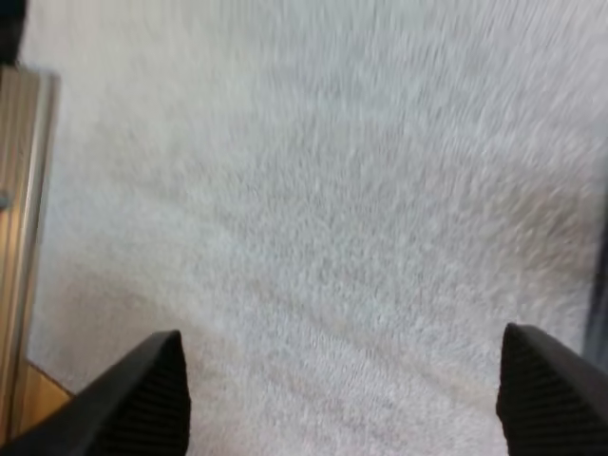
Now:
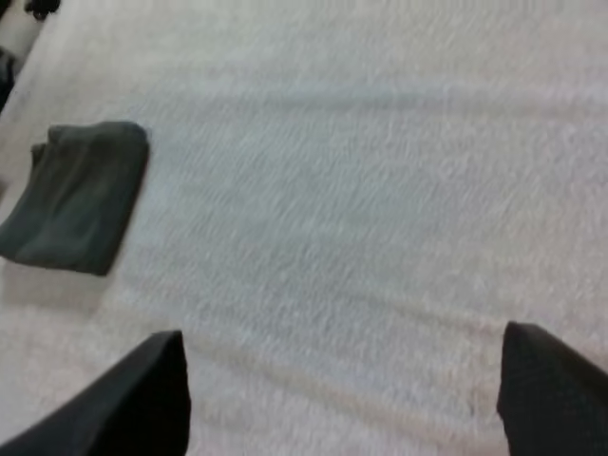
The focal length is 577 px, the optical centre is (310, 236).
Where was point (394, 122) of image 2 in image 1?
out of view
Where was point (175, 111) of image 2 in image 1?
out of view
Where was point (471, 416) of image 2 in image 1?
out of view
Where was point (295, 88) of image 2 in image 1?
out of view
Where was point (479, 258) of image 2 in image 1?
out of view
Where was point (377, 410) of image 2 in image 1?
out of view
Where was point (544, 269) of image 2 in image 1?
out of view
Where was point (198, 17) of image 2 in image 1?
out of view
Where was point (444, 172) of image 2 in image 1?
out of view
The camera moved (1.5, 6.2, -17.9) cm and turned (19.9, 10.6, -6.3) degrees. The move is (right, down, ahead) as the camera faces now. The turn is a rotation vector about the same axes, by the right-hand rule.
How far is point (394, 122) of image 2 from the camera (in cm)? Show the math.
Same point in image 1: out of view, so can't triangulate
Estimated depth ≈ 43.0 cm
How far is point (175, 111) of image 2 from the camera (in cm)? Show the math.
Same point in image 1: out of view, so can't triangulate
Estimated depth ≈ 54.2 cm
